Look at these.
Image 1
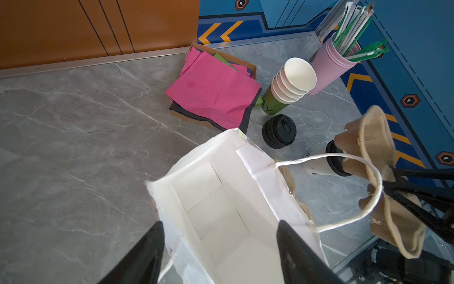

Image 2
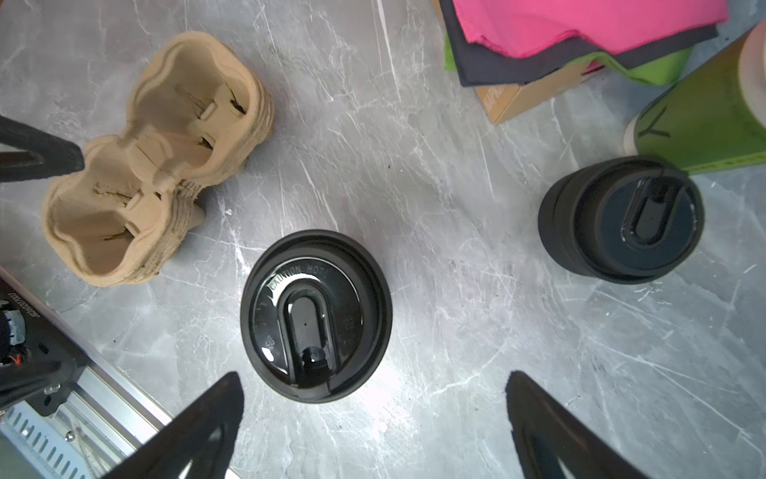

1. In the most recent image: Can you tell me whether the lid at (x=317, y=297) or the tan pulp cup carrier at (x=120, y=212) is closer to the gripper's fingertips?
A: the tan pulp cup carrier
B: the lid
B
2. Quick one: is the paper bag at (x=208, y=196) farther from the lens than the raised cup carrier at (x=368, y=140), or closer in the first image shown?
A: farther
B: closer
A
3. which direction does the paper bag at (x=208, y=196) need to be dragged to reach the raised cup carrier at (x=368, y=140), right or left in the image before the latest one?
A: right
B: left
A
